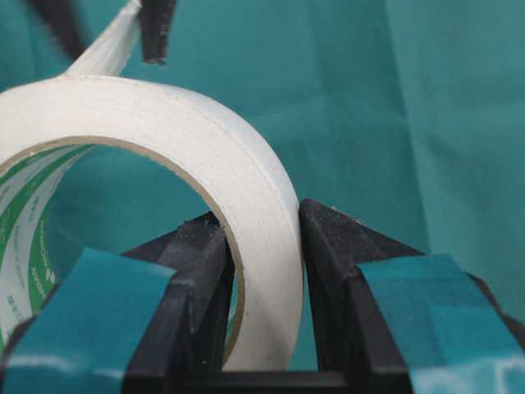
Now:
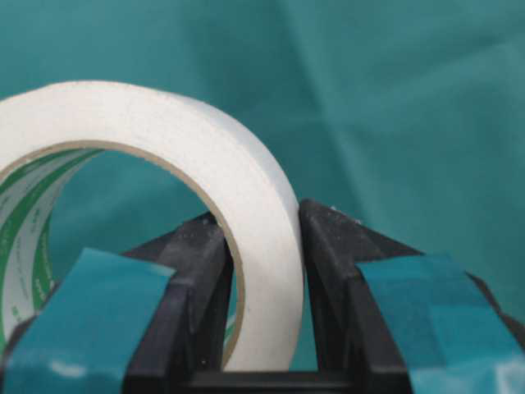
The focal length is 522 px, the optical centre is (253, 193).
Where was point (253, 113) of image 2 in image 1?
[359, 114]
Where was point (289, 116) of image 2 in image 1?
[395, 127]
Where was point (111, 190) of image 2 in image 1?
hidden
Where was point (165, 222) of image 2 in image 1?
hidden
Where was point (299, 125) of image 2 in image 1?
[402, 138]
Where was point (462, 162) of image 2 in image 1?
out of view
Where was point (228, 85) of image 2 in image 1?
[342, 80]
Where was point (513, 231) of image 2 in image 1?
out of view
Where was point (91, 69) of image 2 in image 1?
[207, 25]
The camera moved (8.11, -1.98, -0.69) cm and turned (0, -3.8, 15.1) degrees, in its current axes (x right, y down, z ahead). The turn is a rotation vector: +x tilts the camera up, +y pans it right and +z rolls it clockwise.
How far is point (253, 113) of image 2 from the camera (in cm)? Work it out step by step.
Same point in image 1: (359, 114)
Lens distortion: small
Without the rotation = (359, 114) rotated by (0, 3.8, -15.1) degrees = (370, 83)
Disparity in x = 370 - 253 = 117 px
Pixels from centre = 370 - 253 = 117 px
Depth = (focal length · move right - pixels from centre · move ahead) / disparity = (522 · 8.11 - 117 · (-0.69)) / 117 = (4233.42 - (-80.73)) / 117 = 4314.15 / 117 = 36.9 cm
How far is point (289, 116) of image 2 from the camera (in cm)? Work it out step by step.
Same point in image 1: (395, 127)
Lens distortion: small
Without the rotation = (395, 127) rotated by (0, 3.8, -15.1) degrees = (410, 86)
Disparity in x = 410 - 289 = 121 px
Pixels from centre = 410 - 253 = 157 px
Depth = (focal length · move right - pixels from centre · move ahead) / disparity = (522 · 8.11 - 157 · (-0.69)) / 121 = (4233.42 - (-108.33)) / 121 = 4341.75 / 121 = 35.9 cm
